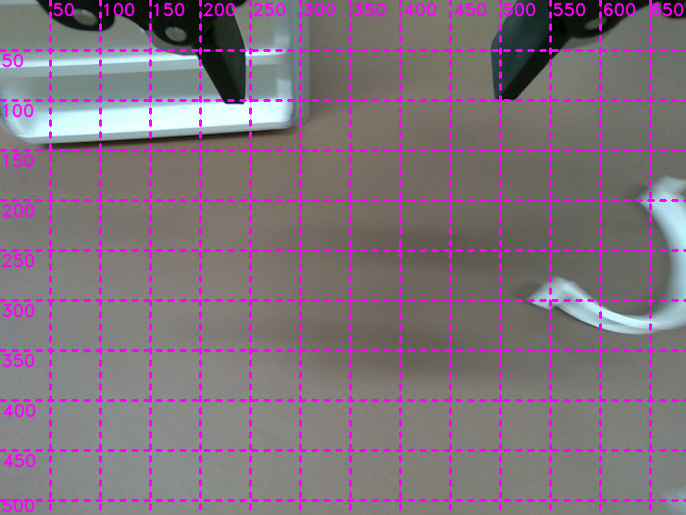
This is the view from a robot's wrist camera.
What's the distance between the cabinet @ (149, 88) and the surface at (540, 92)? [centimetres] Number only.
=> 42.1
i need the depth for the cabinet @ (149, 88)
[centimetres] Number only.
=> 41.2
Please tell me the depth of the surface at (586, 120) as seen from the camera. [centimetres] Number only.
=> 46.2
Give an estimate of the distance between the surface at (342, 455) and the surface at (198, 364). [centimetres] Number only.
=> 13.9
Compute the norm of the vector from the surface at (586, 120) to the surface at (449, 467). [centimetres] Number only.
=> 39.1
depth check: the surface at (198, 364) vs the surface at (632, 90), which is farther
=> surface at (632, 90)
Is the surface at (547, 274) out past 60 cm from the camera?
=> no
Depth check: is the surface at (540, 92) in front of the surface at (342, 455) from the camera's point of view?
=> no
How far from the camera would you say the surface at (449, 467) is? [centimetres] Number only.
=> 33.4
